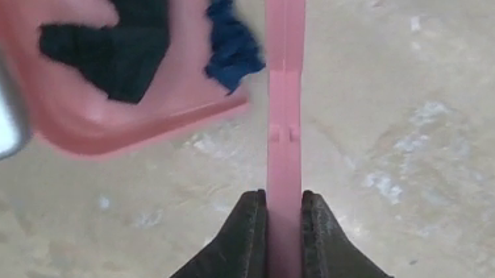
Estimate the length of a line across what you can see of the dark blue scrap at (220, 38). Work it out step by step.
Real span ≈ 4.6 cm
Edges: (206, 14), (244, 77)
Span in pixels = √((244 - 206)² + (77 - 14)²) = 74 px
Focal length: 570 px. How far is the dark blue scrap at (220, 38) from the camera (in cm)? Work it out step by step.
Depth = focal length × real span / span in pixels = 570 × 4.6 / 74 = 35.4 cm
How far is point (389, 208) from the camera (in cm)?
39.2
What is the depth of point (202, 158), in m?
0.379
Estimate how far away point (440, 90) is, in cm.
36.9
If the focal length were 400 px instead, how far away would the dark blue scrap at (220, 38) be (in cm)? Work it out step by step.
Depth = focal length × real span / span in pixels = 400 × 4.6 / 74 = 24.9 cm
